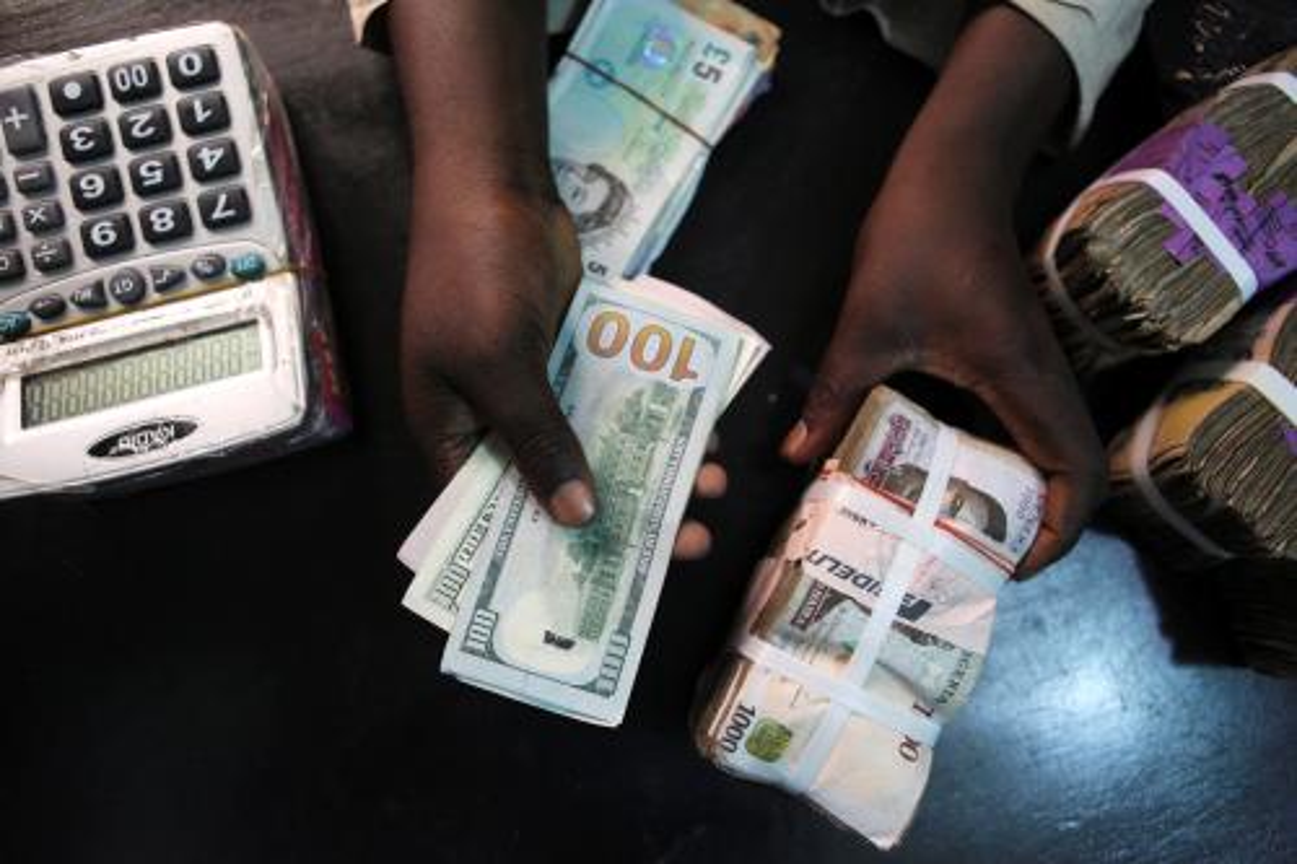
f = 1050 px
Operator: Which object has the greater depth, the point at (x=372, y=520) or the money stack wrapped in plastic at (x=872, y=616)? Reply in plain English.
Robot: The farther one is the point at (x=372, y=520).
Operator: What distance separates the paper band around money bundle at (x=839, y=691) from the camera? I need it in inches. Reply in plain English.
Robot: The camera is 14.7 in from the paper band around money bundle at (x=839, y=691).
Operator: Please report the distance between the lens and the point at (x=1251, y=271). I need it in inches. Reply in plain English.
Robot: Looks like 15.7 in.
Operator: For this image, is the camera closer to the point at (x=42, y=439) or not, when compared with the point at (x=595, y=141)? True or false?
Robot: true
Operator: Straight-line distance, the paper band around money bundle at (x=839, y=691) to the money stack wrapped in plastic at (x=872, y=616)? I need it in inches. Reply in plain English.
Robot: Approximately 1.1 in.
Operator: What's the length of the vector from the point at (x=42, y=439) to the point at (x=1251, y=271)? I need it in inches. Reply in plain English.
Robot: approx 17.7 in
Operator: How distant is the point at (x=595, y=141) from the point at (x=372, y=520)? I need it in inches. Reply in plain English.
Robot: Looks like 7.6 in.
